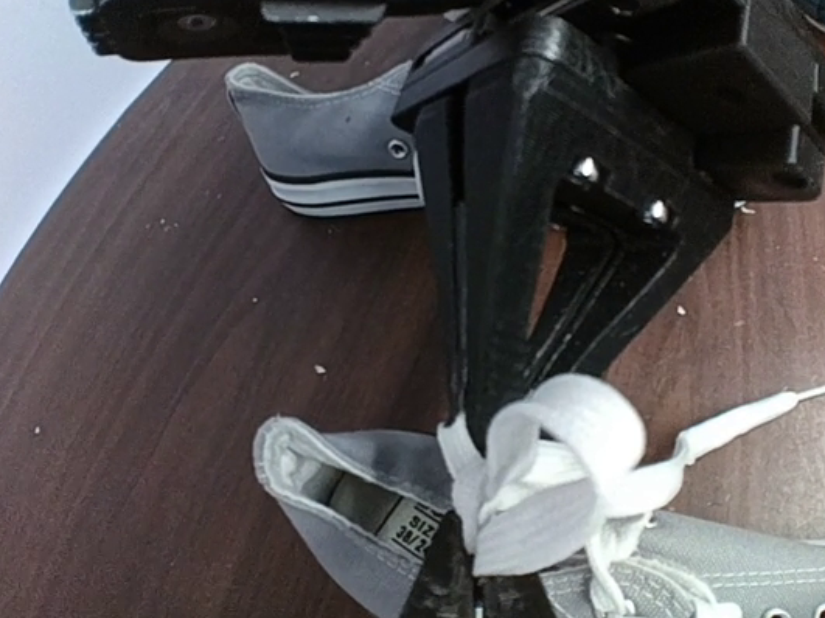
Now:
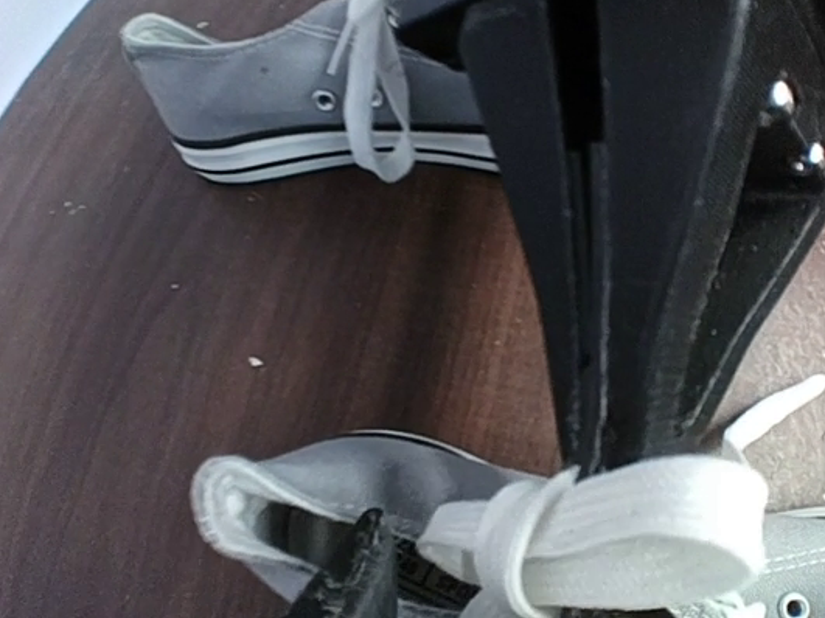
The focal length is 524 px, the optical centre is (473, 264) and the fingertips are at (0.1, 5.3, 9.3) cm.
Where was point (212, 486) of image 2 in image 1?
[271, 438]
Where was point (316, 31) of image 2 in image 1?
[393, 90]
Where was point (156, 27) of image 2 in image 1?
[255, 74]
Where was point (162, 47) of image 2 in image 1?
[260, 93]
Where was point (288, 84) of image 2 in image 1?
[367, 133]
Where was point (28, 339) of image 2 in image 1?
[115, 333]
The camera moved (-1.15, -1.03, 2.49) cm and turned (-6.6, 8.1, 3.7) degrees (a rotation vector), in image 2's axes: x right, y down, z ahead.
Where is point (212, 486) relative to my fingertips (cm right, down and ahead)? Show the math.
Same point in image 1: (271, 438)
Lens distortion: too large to triangulate
Estimated depth ≈ 8.7 cm
Right of the camera ≈ -5.1 cm
Down from the camera ≈ 4.3 cm
From the fingertips = (right, down, depth) - fingertips = (-5.1, 4.3, 8.7) - (0.1, 5.3, 9.3) = (-5.2, -1.0, -0.6) cm
Between the fingers? no
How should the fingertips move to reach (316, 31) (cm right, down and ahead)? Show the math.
Same point in image 1: (393, 90)
Lens distortion: too large to triangulate
Estimated depth ≈ 16.6 cm
Right of the camera ≈ -5.5 cm
Down from the camera ≈ -8.1 cm
From the fingertips = (right, down, depth) - fingertips = (-5.5, -8.1, 16.6) - (0.1, 5.3, 9.3) = (-5.6, -13.4, 7.3) cm
Between the fingers? no
